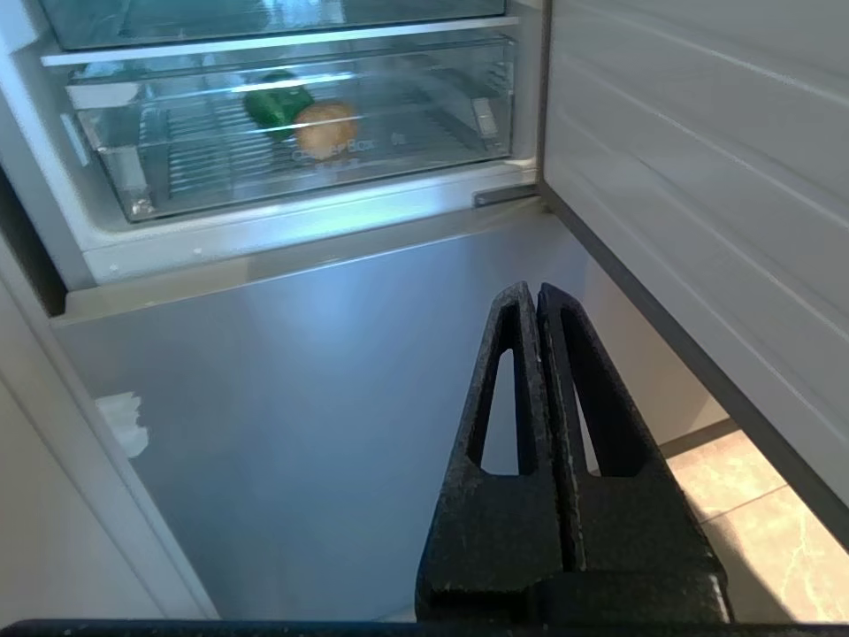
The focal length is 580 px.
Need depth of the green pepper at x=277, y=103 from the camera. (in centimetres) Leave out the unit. 62.2
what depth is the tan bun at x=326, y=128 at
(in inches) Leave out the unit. 25.9
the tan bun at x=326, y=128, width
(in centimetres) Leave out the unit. 7.0
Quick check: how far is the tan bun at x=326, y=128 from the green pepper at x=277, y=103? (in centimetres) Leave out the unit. 5.9
